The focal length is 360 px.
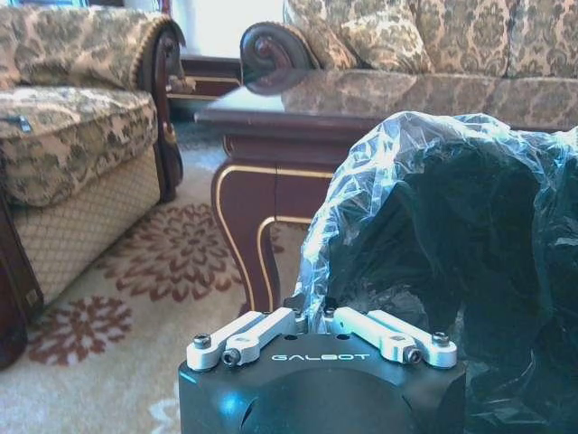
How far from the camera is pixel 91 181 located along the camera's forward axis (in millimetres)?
842

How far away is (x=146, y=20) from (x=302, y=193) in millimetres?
896

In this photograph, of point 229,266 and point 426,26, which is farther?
point 426,26

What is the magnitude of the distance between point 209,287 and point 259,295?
27.5 cm

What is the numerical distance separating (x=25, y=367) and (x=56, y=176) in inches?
15.91

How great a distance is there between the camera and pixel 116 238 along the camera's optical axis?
3.569 feet

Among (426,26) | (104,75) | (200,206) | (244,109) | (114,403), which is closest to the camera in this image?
(244,109)

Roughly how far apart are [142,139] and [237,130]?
57.5 centimetres

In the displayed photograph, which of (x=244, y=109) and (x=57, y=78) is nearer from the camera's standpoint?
(x=244, y=109)

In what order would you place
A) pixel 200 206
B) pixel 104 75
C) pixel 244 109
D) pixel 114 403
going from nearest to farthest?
pixel 244 109
pixel 114 403
pixel 104 75
pixel 200 206

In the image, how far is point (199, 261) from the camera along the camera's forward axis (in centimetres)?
110.5

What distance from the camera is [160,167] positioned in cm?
127.1

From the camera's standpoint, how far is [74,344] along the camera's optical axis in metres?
0.797

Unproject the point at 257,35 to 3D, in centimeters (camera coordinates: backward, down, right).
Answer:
(-152.1, -80.1, -13.8)

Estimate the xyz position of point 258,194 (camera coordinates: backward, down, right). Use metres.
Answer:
(-0.647, -0.049, -0.056)

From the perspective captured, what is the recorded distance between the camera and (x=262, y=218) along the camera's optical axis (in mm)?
680

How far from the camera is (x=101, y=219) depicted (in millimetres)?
965

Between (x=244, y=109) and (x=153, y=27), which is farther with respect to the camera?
(x=153, y=27)

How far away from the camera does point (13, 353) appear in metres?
0.727

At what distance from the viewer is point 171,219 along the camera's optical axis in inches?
50.99

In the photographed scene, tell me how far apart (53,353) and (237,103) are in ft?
2.212

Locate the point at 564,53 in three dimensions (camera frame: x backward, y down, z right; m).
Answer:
(-1.838, -0.878, 1.435)

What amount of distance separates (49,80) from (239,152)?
88.1cm
